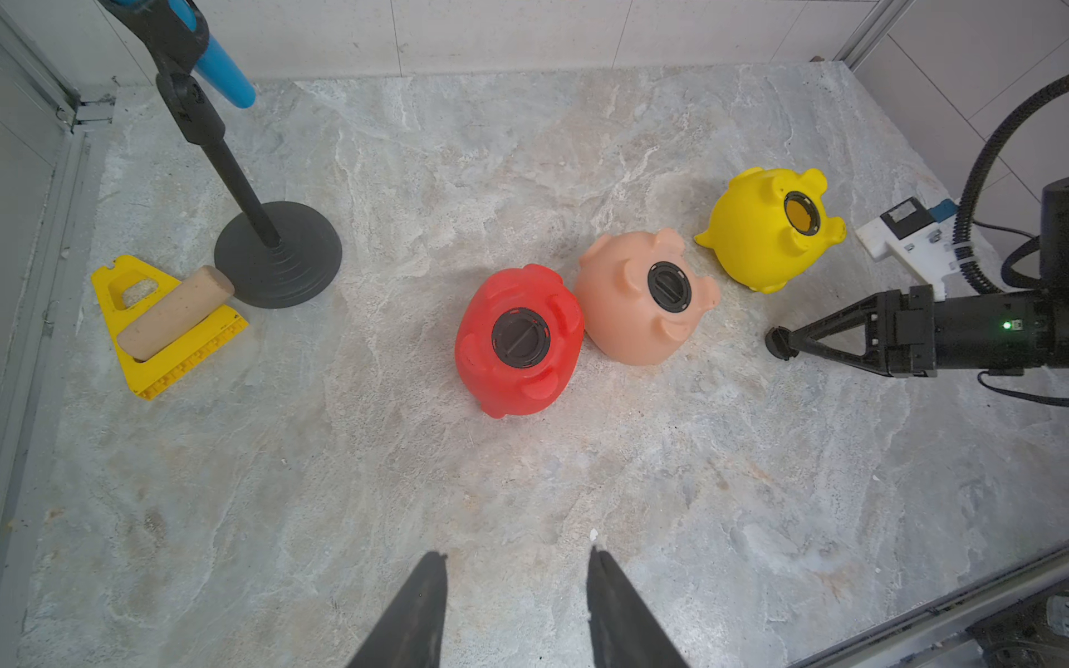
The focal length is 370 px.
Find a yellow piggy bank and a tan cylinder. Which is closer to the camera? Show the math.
Yellow piggy bank: pixel (770, 232), depth ≈ 37.5 cm
Tan cylinder: pixel (202, 293), depth ≈ 30.7 cm
Comparison: 30.7 < 37.5
Closer: tan cylinder
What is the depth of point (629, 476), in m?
0.337
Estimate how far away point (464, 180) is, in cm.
43.6
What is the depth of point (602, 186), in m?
0.462
